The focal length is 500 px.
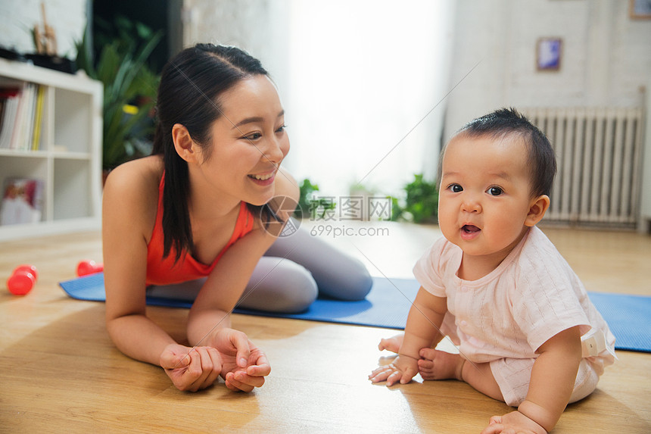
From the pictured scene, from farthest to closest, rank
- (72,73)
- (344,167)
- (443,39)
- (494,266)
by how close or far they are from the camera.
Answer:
1. (443,39)
2. (72,73)
3. (344,167)
4. (494,266)

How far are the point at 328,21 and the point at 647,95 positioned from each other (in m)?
1.92

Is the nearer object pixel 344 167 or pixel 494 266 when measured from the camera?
pixel 494 266

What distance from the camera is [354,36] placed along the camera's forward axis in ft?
9.34

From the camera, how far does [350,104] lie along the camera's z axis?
2.60 m

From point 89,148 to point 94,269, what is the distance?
1325 millimetres

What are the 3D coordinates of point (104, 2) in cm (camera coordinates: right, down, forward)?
(-147, -143, 334)

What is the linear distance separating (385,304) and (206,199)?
50cm

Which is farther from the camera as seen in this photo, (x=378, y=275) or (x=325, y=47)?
(x=325, y=47)

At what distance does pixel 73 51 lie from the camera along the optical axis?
2893 millimetres

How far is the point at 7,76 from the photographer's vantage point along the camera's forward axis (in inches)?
80.9

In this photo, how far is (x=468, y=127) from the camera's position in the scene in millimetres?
584

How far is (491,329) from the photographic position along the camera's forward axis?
0.62 meters

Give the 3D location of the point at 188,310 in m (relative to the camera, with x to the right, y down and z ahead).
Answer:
(-0.29, 0.19, 1.05)

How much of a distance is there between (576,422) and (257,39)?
6.38ft

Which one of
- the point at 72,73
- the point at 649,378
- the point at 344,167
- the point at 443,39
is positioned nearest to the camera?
the point at 649,378

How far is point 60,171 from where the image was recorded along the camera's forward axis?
2496 millimetres

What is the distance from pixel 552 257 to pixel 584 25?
3027mm

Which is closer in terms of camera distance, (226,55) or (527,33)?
(226,55)

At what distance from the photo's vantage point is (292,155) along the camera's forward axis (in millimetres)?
1010

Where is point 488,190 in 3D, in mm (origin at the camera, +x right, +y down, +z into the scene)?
(181, -29, 555)

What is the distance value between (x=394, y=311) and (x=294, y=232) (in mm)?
280

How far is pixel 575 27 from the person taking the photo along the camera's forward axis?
3043 mm
